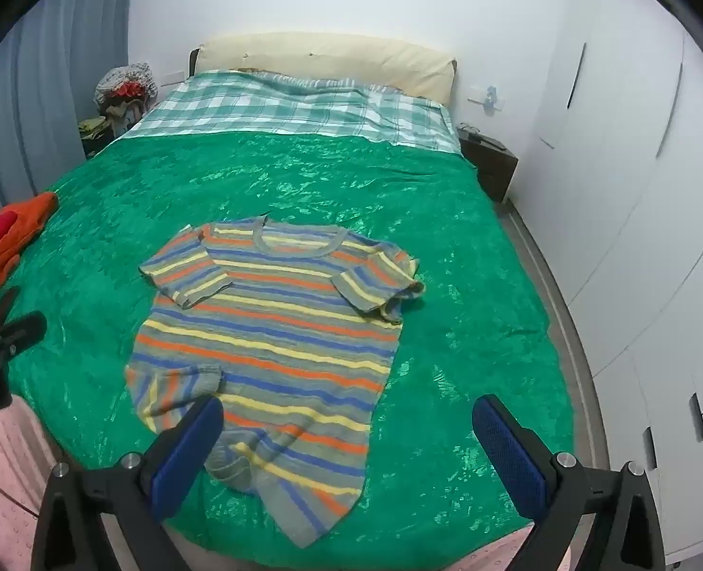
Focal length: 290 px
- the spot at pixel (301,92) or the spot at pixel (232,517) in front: the spot at pixel (232,517)
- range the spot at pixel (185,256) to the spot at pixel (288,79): 58.9 inches
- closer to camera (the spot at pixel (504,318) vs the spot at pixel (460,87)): the spot at pixel (504,318)
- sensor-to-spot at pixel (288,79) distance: 55.7 inches
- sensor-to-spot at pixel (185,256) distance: 19.2 inches
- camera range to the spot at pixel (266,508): 9.3 inches
